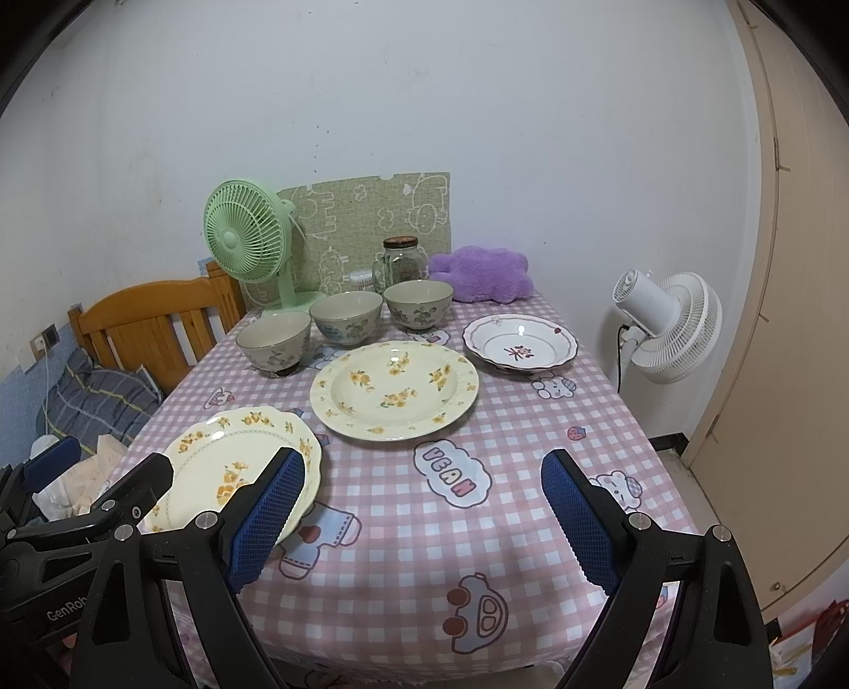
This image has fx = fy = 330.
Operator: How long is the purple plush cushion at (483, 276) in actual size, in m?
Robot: The maximum extent of the purple plush cushion at (483, 276) is roughly 0.221 meters.
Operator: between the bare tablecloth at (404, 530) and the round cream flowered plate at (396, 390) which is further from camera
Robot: Out of the bare tablecloth at (404, 530) and the round cream flowered plate at (396, 390), the one further from the camera is the round cream flowered plate.
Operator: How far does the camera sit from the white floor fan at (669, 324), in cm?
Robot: Measured from the camera, the white floor fan at (669, 324) is 58.1 centimeters away.
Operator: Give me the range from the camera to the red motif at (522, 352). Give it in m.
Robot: The depth of the red motif at (522, 352) is 0.493 meters.
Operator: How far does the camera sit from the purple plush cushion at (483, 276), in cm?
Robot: From the viewpoint of this photo, the purple plush cushion at (483, 276) is 66.1 centimeters away.
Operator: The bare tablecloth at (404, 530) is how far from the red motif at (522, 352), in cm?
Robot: From the red motif at (522, 352) to the bare tablecloth at (404, 530) it is 33.3 centimeters.
